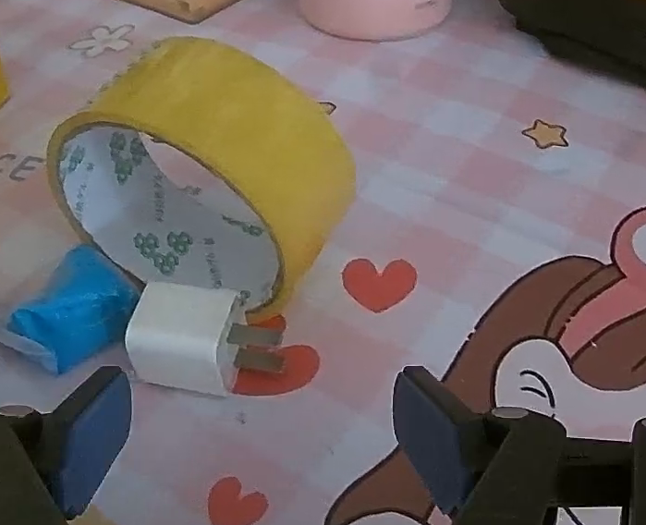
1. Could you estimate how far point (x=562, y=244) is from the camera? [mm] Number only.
239
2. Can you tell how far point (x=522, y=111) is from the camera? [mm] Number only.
293
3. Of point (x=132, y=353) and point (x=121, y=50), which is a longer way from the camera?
point (x=121, y=50)
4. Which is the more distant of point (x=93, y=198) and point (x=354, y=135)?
point (x=354, y=135)
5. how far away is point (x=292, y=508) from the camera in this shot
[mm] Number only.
180
